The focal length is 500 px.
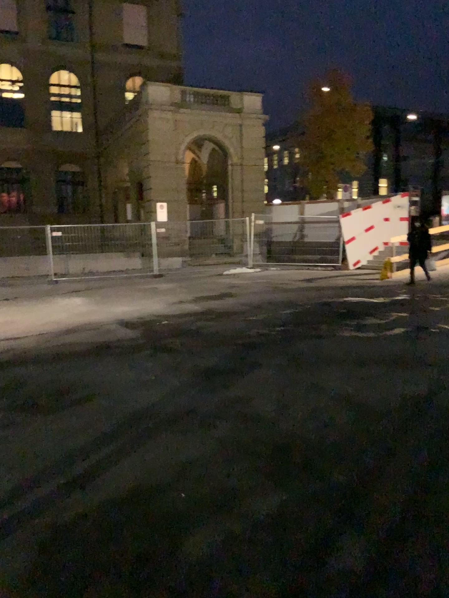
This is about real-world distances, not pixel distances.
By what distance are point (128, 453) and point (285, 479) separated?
1.11m

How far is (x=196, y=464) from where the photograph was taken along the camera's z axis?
319 centimetres

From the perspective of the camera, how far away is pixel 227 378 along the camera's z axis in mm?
4941

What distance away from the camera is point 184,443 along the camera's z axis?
3.51 meters

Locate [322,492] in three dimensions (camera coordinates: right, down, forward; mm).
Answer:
(554, 1120, 2775)

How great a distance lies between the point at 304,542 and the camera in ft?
7.66

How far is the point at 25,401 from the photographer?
4480 mm

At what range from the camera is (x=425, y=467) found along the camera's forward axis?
301 cm

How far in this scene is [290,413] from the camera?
3.97 metres

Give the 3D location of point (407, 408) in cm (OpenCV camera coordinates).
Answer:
(145, 92, 392)

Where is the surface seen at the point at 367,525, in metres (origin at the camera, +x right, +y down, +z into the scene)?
(0.71, 1.15, 2.46)

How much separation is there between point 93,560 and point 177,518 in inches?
18.6

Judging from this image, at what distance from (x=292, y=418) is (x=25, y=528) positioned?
6.71 ft

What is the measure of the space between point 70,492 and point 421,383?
123 inches

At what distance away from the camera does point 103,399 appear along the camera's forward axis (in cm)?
448

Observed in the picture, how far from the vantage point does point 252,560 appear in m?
2.26
